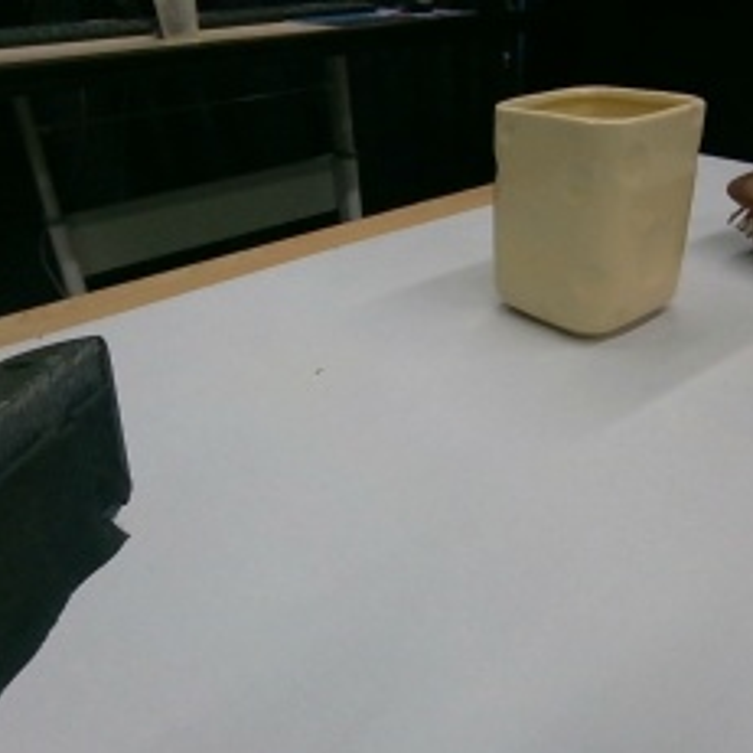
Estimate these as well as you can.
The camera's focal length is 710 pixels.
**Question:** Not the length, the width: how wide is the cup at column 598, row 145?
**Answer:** about 9.7 cm

